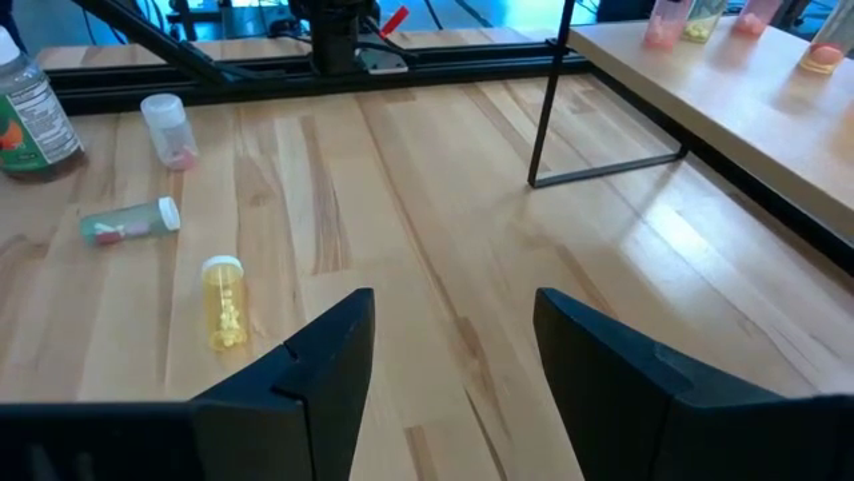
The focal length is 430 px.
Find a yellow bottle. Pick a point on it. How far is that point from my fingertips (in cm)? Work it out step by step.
Where the fingertips would meet: pixel (466, 309), depth ~ 10.9 cm
Yellow bottle: pixel (223, 301), depth ~ 29.7 cm
Forward = object depth - fingertip depth = 29.7 - 10.9 = 18.8 cm
Right of the fingertips ~ -14.8 cm
Down from the fingertips ~ 2.7 cm
Straight-line distance = sqrt(forward**2 + right**2 + down**2) = sqrt(18.8**2 + (-14.8)**2 + 2.7**2) = 24.1 cm
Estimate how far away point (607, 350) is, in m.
0.074
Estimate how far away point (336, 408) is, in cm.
7.1
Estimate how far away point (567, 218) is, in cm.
39.3
